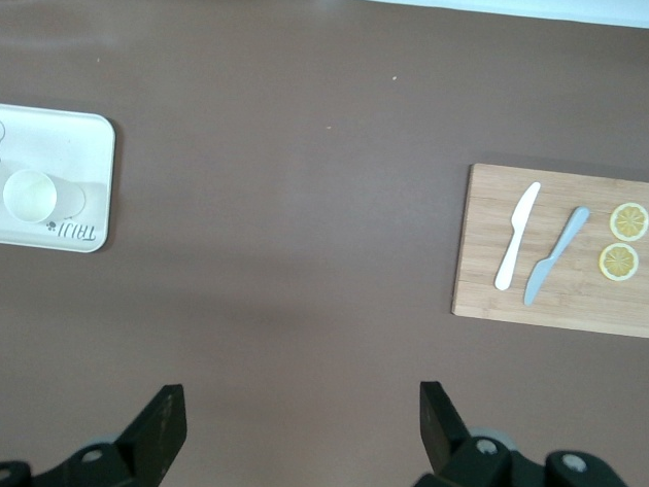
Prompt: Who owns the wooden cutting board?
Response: The photo can't tell us who owns the cutting board.

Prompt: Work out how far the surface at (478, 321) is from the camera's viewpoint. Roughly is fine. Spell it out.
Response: Sixty-three centimetres

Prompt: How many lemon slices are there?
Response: There are two lemon slices.

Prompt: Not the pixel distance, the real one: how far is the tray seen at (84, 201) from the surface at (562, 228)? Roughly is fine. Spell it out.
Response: Seventy-six centimetres

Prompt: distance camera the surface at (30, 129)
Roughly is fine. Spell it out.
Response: Sixty-four centimetres

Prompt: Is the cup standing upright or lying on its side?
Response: The cup is standing upright.

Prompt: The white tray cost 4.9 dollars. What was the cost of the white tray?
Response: The white tray cost 4.9 dollars.

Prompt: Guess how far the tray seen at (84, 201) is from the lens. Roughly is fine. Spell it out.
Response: Sixty-four centimetres

